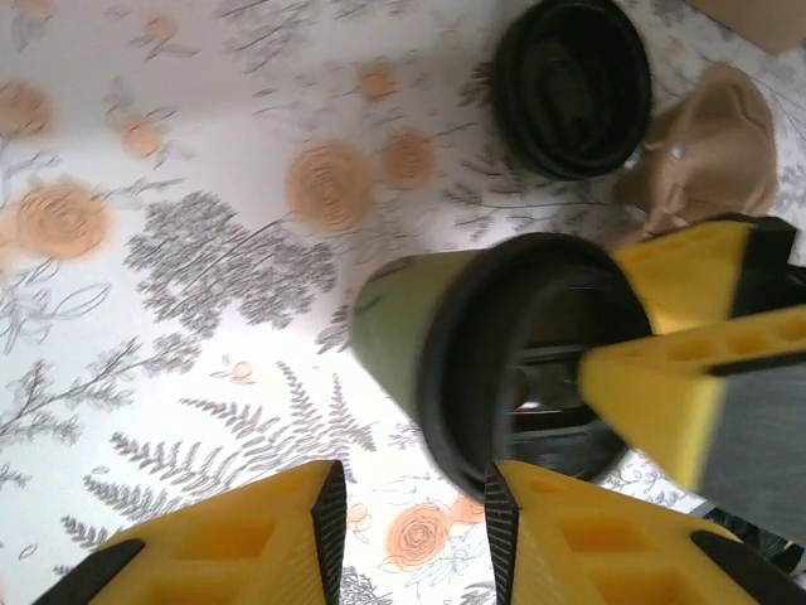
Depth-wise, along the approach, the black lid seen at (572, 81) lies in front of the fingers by 211mm.
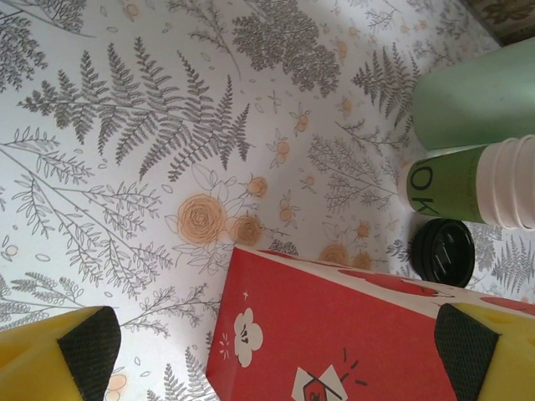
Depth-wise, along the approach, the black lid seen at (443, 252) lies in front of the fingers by 267mm.
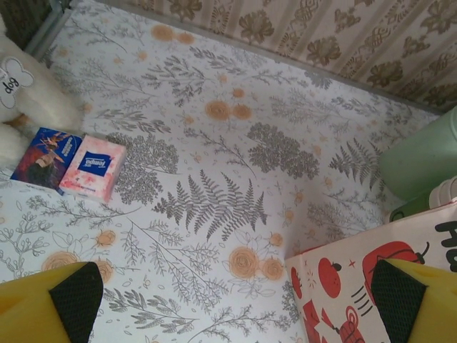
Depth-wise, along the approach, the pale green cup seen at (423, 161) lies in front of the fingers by 306mm.
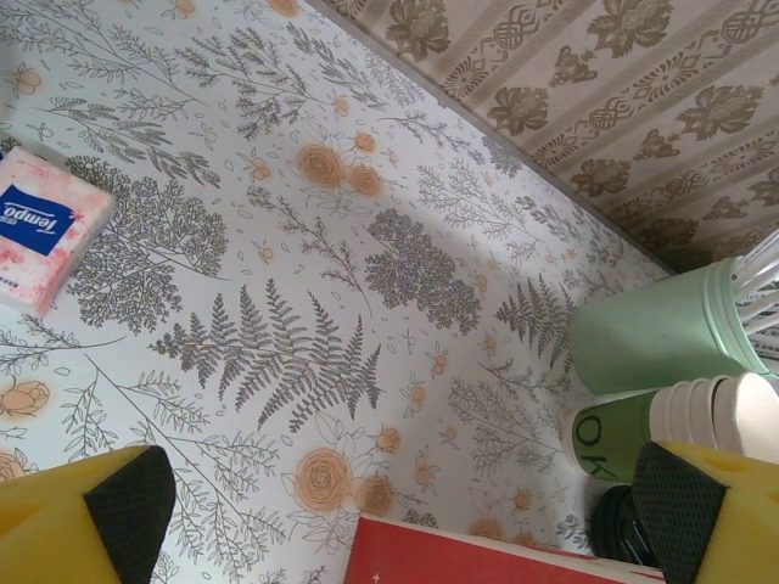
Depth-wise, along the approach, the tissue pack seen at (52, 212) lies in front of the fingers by 173mm.
